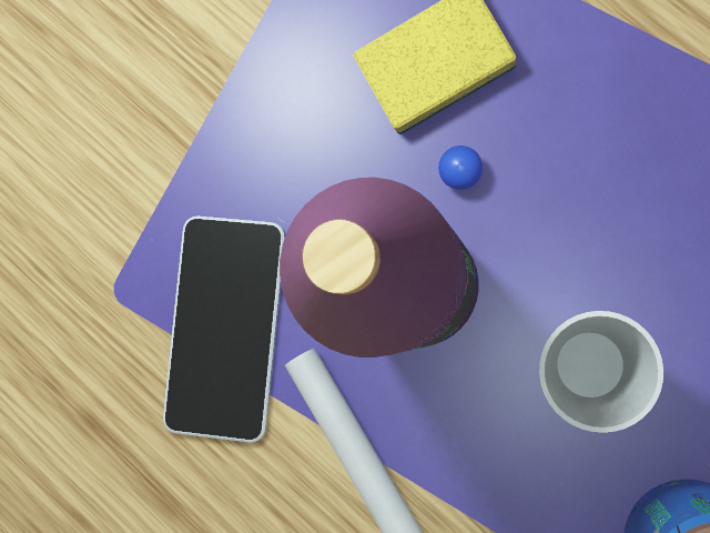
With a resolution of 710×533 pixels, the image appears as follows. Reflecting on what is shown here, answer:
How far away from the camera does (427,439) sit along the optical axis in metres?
0.715

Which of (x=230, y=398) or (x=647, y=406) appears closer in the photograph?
(x=647, y=406)

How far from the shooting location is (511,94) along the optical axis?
28.29 inches

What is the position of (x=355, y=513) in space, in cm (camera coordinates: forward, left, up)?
(72.1, 0.0, -17.6)

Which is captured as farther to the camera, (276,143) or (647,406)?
(276,143)

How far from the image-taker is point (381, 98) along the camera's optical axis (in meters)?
0.707

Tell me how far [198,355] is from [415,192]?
0.304 meters

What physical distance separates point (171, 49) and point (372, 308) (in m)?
0.390

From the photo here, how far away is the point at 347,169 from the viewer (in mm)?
735

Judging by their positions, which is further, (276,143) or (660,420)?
(276,143)

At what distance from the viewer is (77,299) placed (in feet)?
2.507

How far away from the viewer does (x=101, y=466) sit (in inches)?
29.67

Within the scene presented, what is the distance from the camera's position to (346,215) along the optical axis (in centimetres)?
45.1

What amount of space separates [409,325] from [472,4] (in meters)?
0.313

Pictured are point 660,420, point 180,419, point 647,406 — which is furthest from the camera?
point 180,419

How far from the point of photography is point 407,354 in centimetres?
72.0

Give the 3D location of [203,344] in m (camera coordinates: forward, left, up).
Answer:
(0.737, 0.110, -0.057)

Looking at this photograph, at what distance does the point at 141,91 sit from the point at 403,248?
384 mm

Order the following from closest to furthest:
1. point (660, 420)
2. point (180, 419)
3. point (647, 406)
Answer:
point (647, 406) < point (660, 420) < point (180, 419)

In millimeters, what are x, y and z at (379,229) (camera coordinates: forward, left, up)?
(445, -11, 16)

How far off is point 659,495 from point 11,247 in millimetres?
502

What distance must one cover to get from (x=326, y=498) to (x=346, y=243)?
356 millimetres

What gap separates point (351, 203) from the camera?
464 mm
